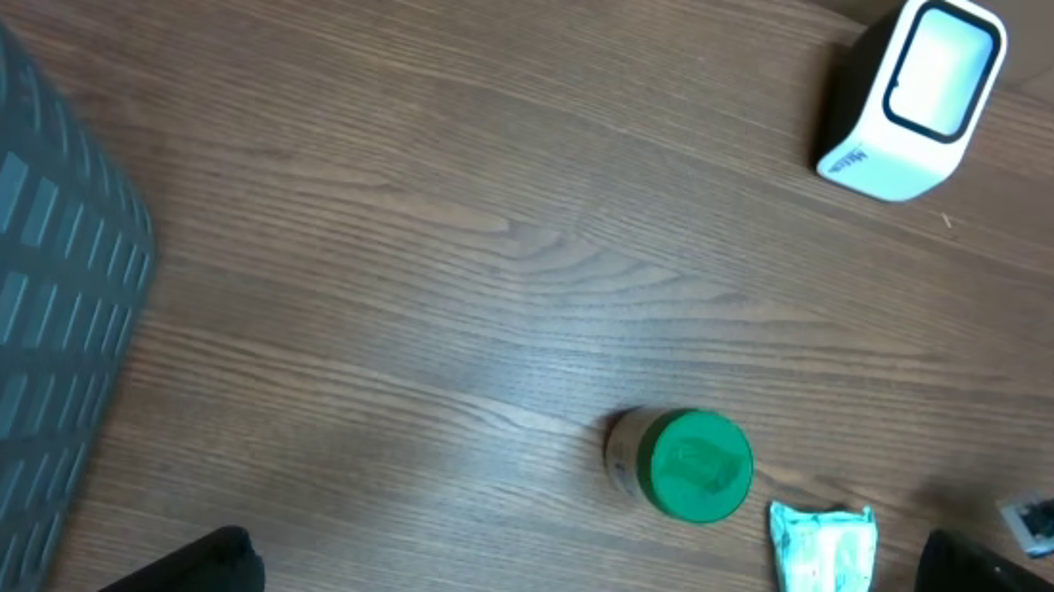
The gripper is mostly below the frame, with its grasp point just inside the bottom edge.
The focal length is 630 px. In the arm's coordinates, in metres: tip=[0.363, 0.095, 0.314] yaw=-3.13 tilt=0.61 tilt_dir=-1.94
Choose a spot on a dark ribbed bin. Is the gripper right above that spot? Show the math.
Dark ribbed bin: at (48, 215)
Going straight down, the gripper lands at: (436, 444)
Error right in the image ≈ -0.160 m
Error up in the image ≈ 0.097 m
Image right, in the arm's axes = (cos(yaw), sin(yaw)) = (cos(-3.13), sin(-3.13)) = (-1.000, -0.012)
Image up, in the arm's axes = (-sin(yaw), cos(yaw)) = (0.012, -1.000)
Move = error right · image right + error up · image up = -0.160 · (-1.000, -0.012) + 0.097 · (0.012, -1.000) = (0.161, -0.095) m
New position = tip + move = (0.363, 0.095) + (0.161, -0.095) = (0.524, 0.000) m
Distance to move = √(0.161² + (-0.095)²) = 0.187 m
Lined up (within 0.02 m)? 0.187 ≥ 0.02, so no
